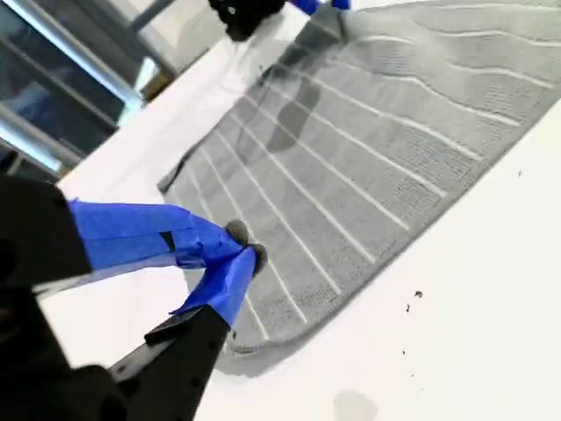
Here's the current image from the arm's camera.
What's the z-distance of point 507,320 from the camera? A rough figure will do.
Around 6 inches
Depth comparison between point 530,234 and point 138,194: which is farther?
Point 138,194
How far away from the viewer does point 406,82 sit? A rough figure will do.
Around 10 inches
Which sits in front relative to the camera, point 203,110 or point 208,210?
Point 208,210
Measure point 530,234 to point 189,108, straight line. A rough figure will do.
Around 17 inches
